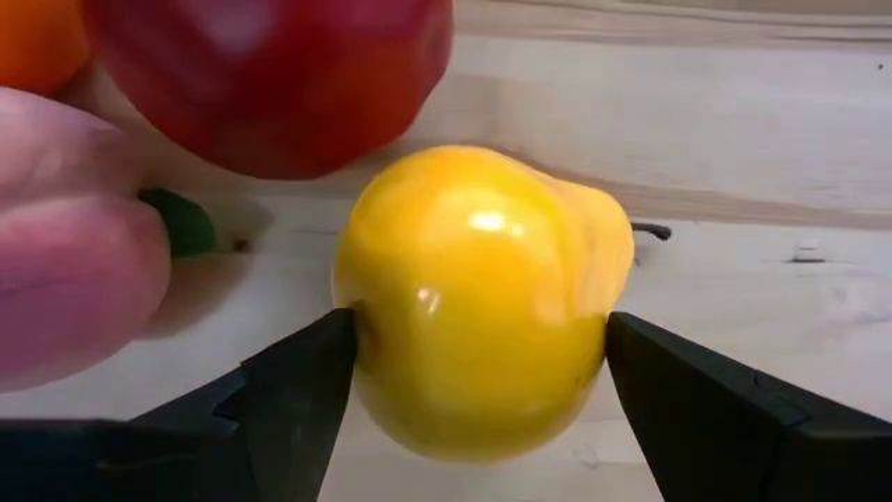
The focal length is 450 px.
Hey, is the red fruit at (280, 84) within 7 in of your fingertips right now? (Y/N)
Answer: Y
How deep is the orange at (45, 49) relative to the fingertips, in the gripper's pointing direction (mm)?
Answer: Approx. 35 mm
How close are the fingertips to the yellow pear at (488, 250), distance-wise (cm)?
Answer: Approx. 2.5 cm
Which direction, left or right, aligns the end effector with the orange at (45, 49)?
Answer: Left
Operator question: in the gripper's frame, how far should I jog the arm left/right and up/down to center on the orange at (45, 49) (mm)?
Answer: Left 119 mm; up 66 mm
